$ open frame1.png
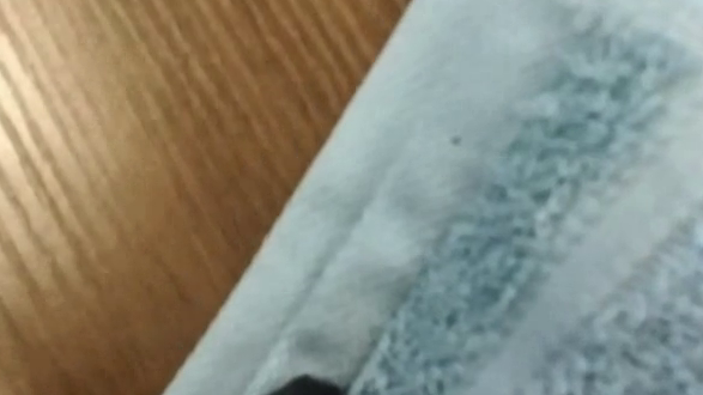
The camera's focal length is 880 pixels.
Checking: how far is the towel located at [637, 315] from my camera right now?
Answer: Approximately 12.9 centimeters.
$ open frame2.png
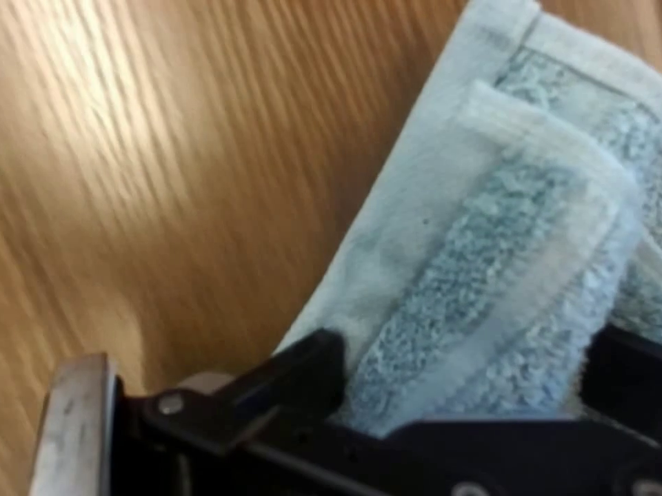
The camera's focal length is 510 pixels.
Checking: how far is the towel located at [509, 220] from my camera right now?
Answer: Approximately 12.3 centimeters.
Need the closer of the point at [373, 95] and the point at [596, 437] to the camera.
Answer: The point at [596, 437].
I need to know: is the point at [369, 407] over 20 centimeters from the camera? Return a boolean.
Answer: False
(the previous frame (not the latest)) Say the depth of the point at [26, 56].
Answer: Approximately 14.4 centimeters.
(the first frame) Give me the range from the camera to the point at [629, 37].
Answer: Approximately 13.4 centimeters.
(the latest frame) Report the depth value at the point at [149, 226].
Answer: Approximately 13.8 centimeters.
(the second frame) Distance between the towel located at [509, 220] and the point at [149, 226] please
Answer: Approximately 9.4 centimeters.
